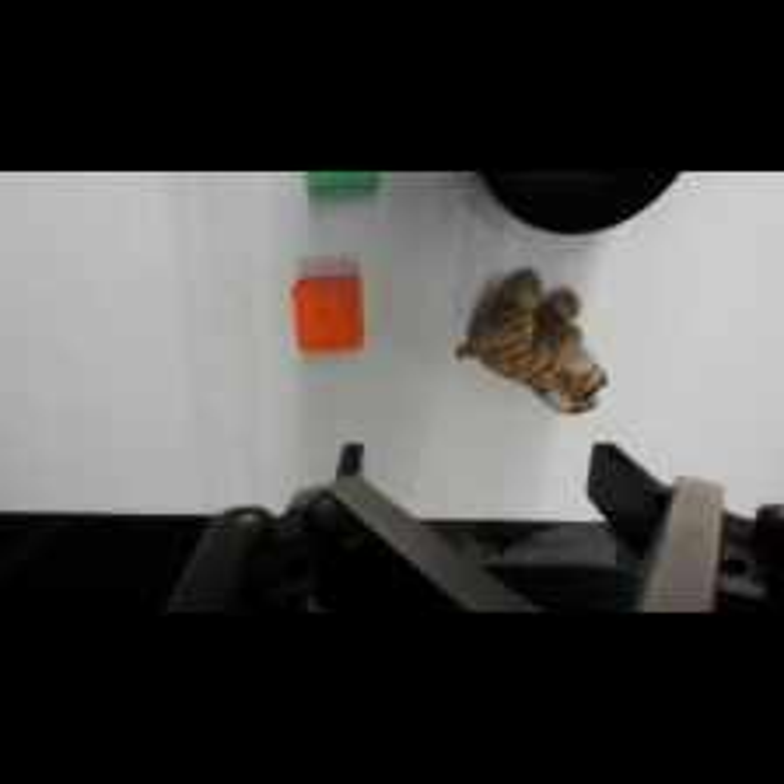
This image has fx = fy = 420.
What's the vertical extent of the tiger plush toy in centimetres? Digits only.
7
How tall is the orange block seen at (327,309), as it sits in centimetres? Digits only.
5
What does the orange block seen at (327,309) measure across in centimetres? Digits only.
6
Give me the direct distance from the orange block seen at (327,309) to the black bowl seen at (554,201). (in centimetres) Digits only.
21
